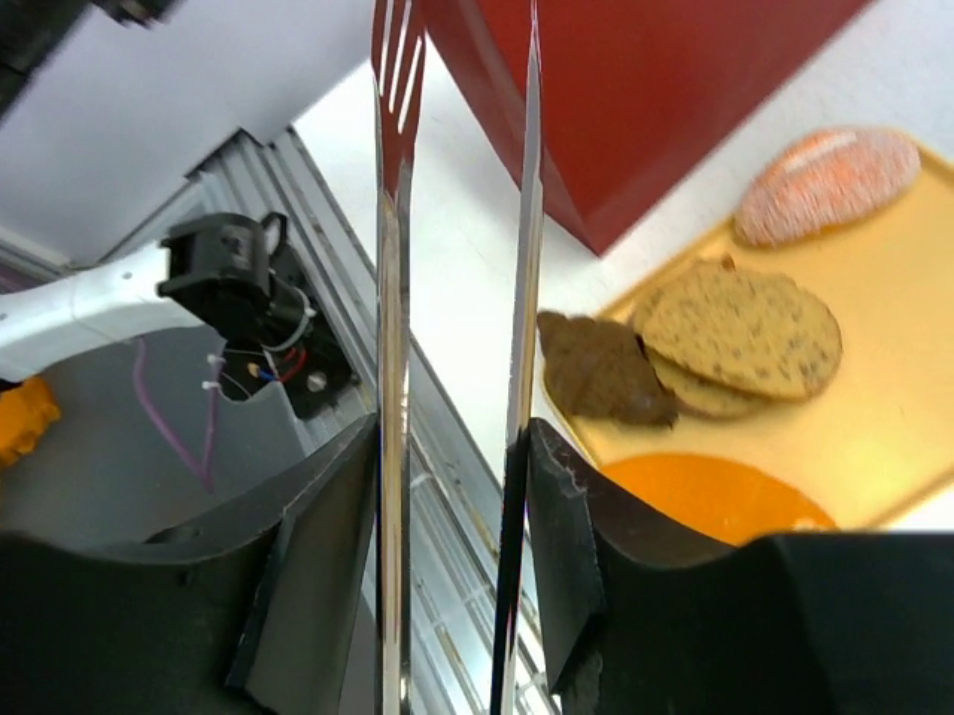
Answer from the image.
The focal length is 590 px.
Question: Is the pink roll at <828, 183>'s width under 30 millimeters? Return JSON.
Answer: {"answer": false}

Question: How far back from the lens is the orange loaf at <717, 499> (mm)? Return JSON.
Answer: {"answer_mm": 327}

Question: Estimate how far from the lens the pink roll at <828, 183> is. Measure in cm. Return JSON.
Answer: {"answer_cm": 36.9}

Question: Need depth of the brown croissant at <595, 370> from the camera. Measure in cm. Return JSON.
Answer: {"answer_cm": 38.4}

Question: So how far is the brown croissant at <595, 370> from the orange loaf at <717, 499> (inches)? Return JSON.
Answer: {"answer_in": 4.3}

